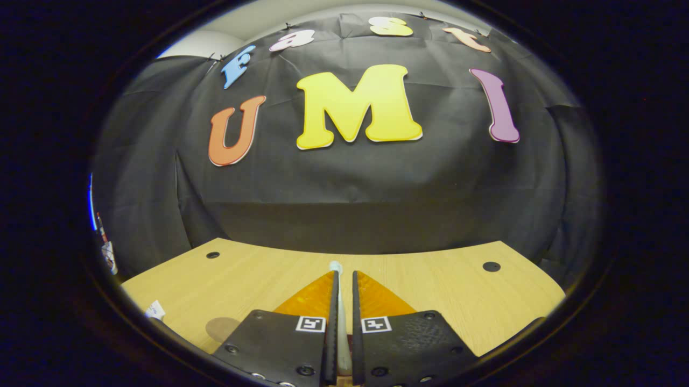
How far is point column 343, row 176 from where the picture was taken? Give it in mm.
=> About 458 millimetres.
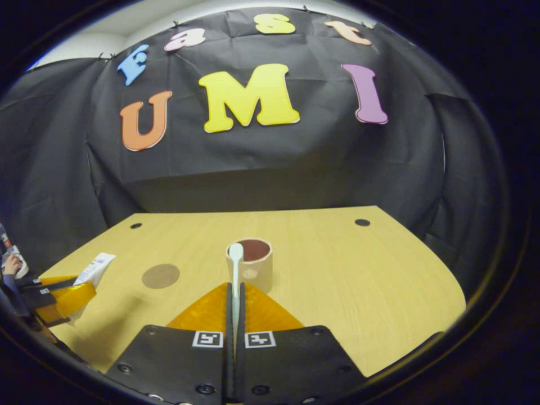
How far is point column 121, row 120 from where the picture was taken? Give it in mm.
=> About 574 millimetres.
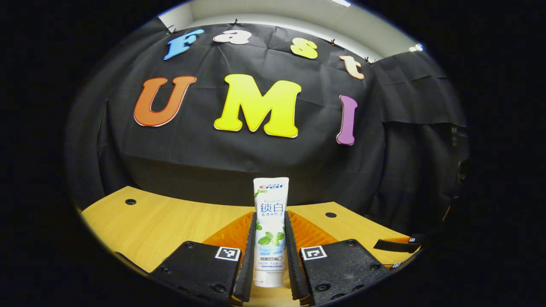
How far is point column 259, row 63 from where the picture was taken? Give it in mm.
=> About 502 millimetres.
